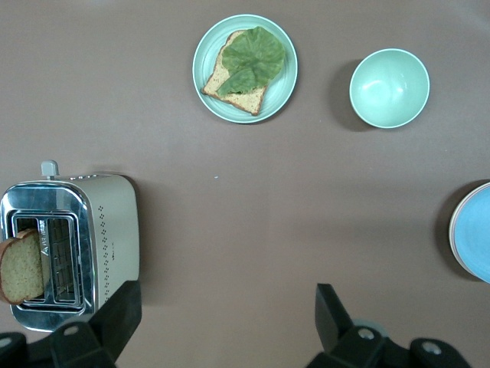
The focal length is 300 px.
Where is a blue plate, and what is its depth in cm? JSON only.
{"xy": [281, 87], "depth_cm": 56.9}
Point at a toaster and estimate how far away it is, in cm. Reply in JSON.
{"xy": [84, 216], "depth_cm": 45.5}
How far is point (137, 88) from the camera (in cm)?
60.1
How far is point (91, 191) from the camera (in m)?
0.480
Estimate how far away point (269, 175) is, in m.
0.599
